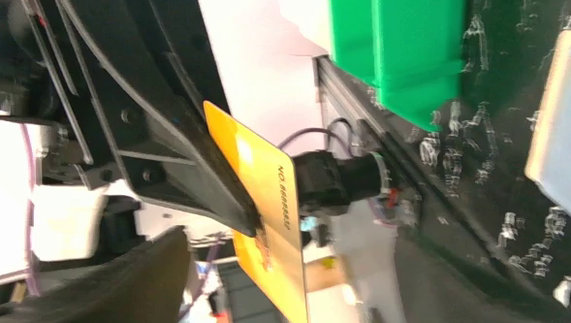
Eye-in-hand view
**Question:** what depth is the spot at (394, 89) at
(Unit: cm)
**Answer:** about 33.8 centimeters

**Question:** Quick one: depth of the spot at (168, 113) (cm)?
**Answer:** about 16.0 centimeters

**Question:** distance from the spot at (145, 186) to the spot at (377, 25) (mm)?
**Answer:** about 211 millimeters

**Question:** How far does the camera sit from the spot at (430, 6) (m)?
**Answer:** about 0.322 meters

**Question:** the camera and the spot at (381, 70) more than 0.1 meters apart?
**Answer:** yes

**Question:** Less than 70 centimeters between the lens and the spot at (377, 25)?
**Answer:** yes

